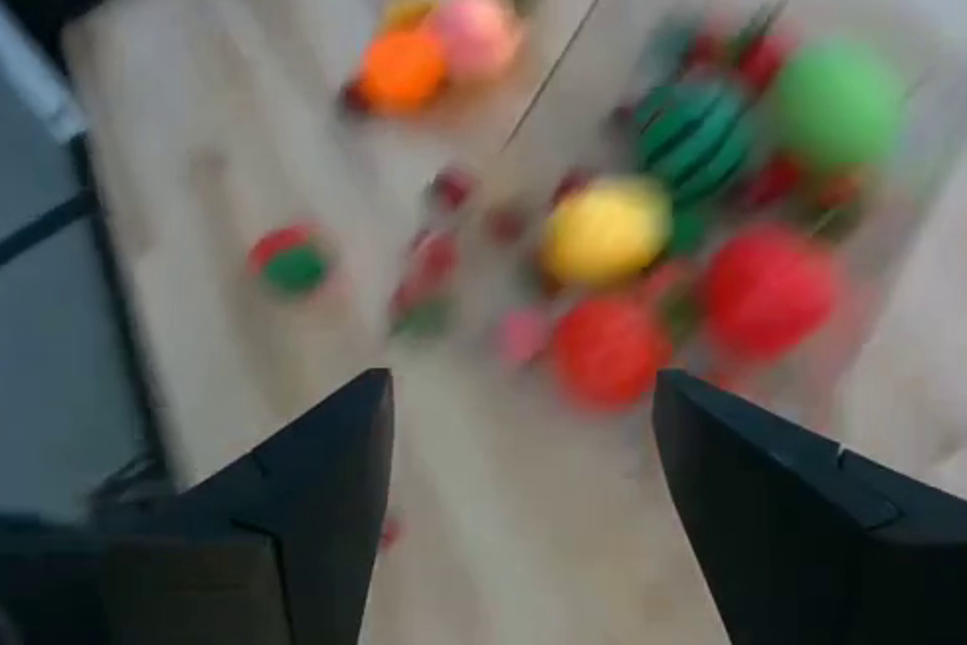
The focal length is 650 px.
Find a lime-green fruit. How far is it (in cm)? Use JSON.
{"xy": [841, 88], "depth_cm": 31.1}
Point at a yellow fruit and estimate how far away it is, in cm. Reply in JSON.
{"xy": [608, 228], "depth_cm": 31.7}
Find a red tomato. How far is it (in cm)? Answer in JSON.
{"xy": [612, 349], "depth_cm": 30.1}
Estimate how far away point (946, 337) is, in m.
0.310
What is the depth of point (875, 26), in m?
0.364
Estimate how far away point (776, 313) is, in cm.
28.0
